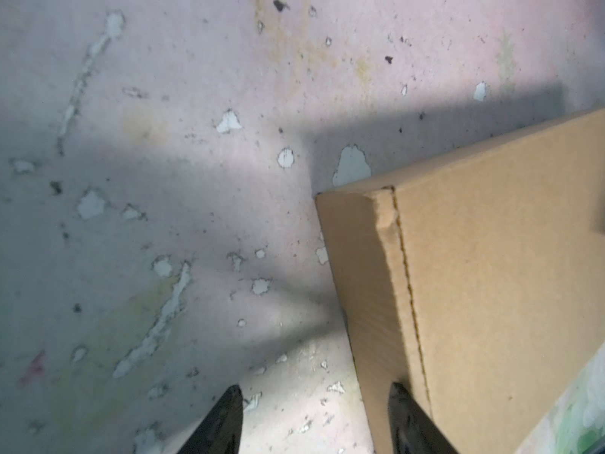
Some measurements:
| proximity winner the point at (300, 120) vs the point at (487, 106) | The point at (300, 120) |
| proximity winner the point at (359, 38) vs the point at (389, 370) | The point at (389, 370) |
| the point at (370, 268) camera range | 0.085 m |
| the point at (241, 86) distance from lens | 0.096 m |
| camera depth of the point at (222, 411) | 0.077 m |
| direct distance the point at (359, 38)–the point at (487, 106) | 0.096 m |
